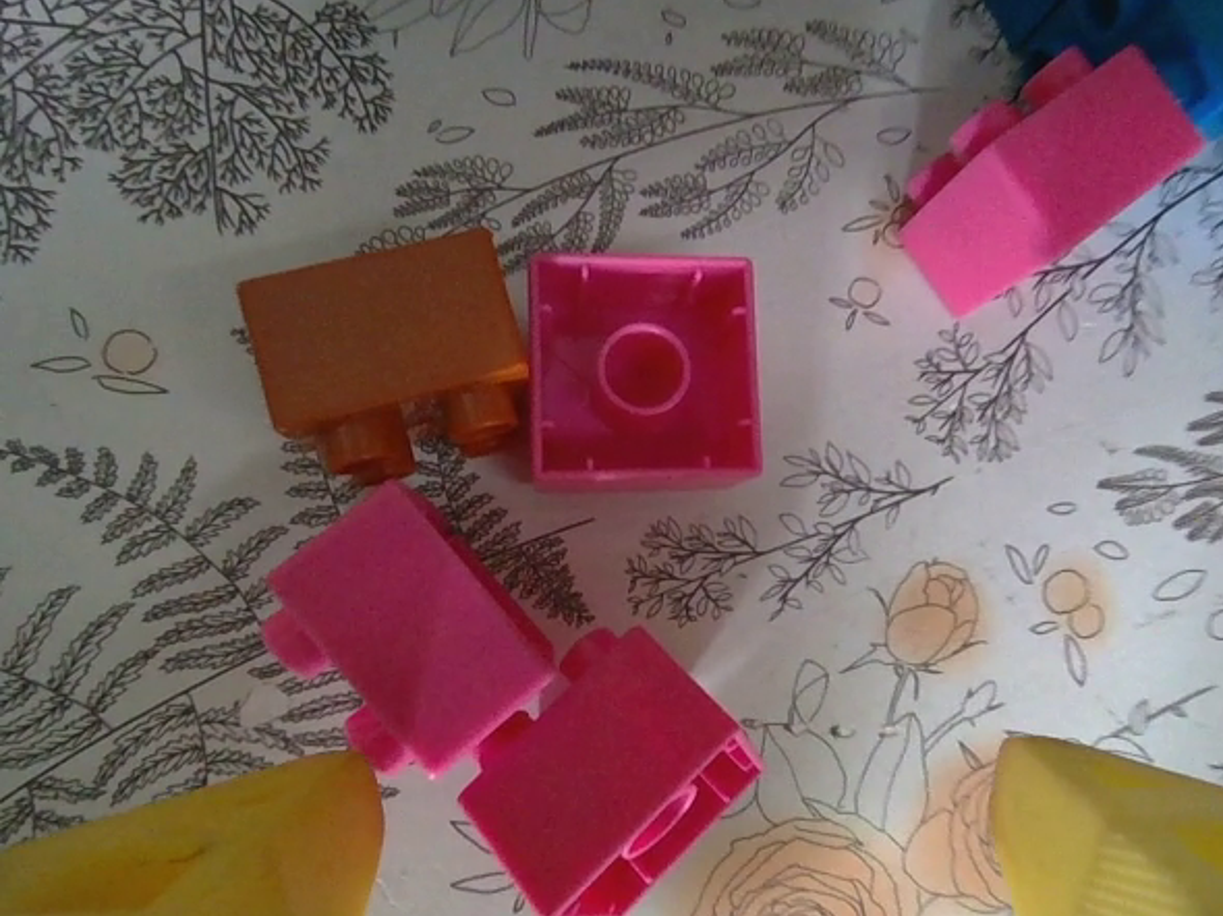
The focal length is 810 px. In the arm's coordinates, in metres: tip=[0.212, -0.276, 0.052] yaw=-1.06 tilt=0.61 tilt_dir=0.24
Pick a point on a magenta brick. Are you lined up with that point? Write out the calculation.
Magenta brick: pixel (612, 790)
Where the gripper would land if lowered straight down: (682, 782)
Offset right in the picture ≈ -0.008 m
Offset up in the picture ≈ -0.001 m
Picture right, in the arm's axes = (cos(yaw), sin(yaw)) = (cos(-1.06), sin(-1.06)) = (0.489, -0.872)
Picture up, in the arm's axes = (-sin(yaw), cos(yaw)) = (0.872, 0.489)
Move = offset right × picture right + offset up × picture up = -0.008 × (0.489, -0.872) + (-0.001) × (0.872, 0.489) = (-0.005, 0.006) m
New position = tip + move = (0.212, -0.276) + (-0.005, 0.006) = (0.207, -0.270) m
Distance to move = √((-0.005)² + 0.006²) = 0.008 m
Lined up (within 0.02 m)? 0.008 < 0.02, so yes
